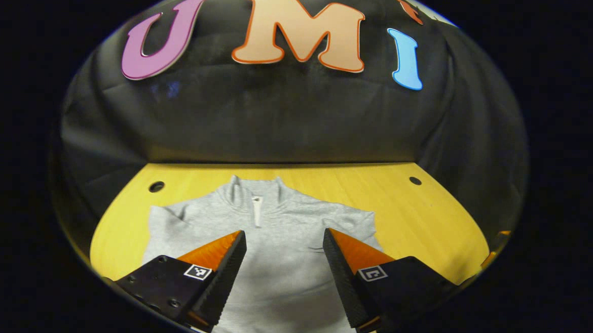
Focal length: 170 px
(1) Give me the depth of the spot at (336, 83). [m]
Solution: 0.344m
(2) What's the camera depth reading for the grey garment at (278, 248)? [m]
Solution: 0.219m
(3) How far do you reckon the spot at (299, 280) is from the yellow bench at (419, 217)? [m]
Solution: 0.348m
